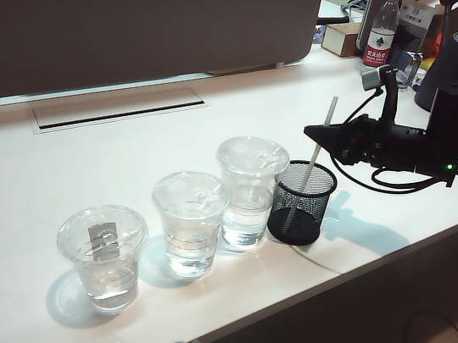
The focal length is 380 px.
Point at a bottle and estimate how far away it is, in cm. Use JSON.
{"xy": [385, 23], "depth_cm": 109.4}
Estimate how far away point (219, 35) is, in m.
1.00
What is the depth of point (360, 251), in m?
0.59
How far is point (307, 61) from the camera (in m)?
1.23
